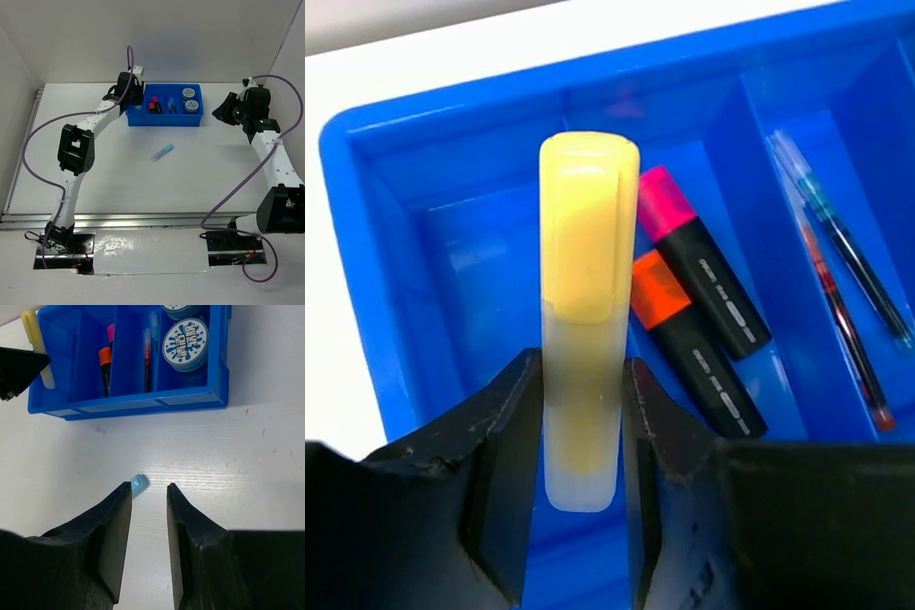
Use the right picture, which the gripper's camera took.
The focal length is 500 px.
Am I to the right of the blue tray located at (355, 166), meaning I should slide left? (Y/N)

Y

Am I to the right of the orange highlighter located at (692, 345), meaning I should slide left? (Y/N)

N

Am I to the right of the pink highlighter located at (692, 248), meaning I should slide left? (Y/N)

N

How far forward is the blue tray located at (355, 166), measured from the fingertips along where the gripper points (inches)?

2.6in

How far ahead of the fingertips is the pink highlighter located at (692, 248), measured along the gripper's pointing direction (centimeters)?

9.9cm

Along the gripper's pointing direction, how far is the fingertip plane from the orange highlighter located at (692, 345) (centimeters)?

5.8cm

